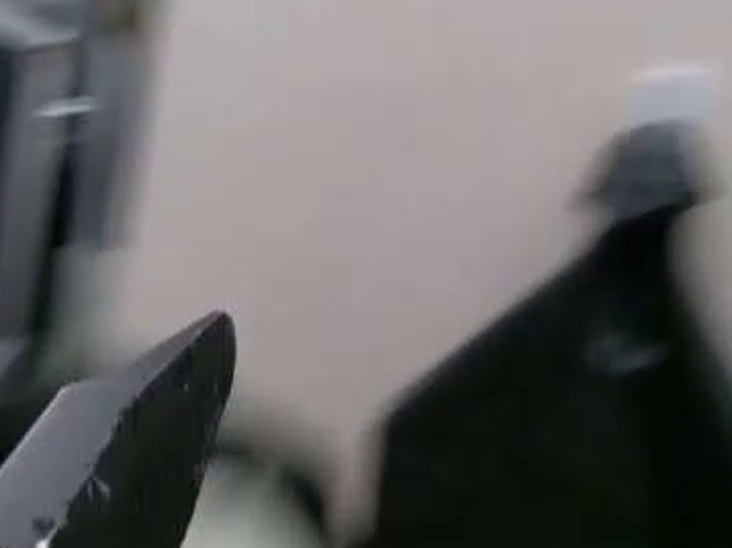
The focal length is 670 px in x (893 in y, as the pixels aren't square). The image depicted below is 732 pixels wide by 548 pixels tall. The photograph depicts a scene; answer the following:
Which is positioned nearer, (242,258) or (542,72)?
(542,72)

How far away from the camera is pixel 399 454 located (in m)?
0.417

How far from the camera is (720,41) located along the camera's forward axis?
1.256ft

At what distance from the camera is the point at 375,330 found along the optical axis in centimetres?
53.0

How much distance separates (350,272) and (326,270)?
0.092 feet

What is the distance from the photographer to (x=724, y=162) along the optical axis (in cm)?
37.1

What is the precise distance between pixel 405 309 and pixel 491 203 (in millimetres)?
92

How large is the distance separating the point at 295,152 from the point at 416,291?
0.586 feet

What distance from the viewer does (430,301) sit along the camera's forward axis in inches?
19.62

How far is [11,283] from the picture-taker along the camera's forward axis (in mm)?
1119

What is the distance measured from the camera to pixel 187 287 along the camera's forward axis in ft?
2.304

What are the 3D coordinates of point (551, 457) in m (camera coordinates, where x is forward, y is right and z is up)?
(0.392, 0.113, -0.083)

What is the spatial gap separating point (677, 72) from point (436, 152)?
18.3 centimetres

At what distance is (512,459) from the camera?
40.1 cm

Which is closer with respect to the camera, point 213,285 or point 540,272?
point 540,272

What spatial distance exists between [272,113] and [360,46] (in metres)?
0.111

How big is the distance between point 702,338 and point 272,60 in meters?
0.458

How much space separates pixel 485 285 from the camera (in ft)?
1.536

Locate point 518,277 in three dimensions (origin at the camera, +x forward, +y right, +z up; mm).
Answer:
(451, 105, -1)

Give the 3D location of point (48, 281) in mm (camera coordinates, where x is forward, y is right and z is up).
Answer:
(1162, -520, -11)

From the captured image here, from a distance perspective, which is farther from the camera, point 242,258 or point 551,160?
point 242,258
